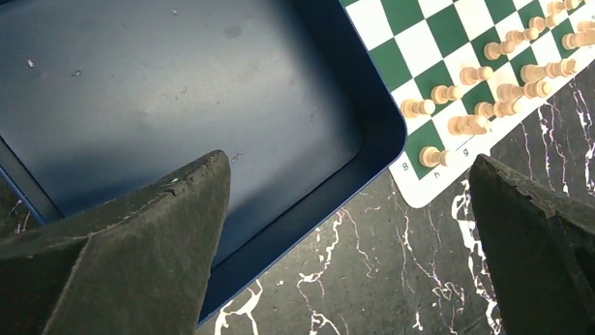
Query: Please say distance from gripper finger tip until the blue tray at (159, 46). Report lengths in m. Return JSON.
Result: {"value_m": 0.162}
